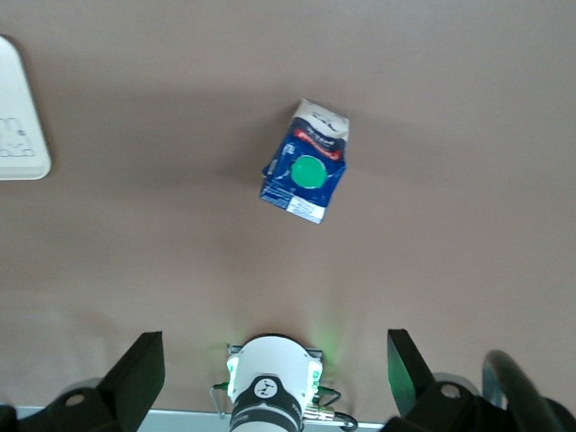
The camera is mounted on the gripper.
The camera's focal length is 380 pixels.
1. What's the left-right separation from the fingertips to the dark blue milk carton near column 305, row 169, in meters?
0.018 meters to the right.
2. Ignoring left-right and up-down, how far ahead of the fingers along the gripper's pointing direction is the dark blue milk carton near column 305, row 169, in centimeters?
Something like 23.1 centimeters.
